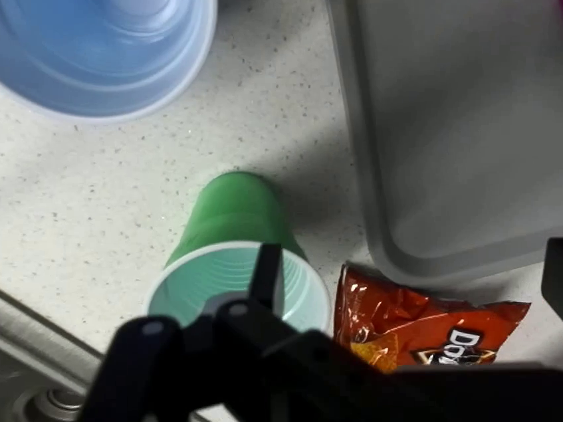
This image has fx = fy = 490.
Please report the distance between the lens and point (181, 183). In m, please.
0.336
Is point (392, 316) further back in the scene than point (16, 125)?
yep
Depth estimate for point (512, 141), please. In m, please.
0.337
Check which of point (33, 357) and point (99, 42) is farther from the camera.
point (33, 357)
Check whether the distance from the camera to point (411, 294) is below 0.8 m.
yep
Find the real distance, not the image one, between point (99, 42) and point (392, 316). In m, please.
0.264
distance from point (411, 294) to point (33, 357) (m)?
0.297
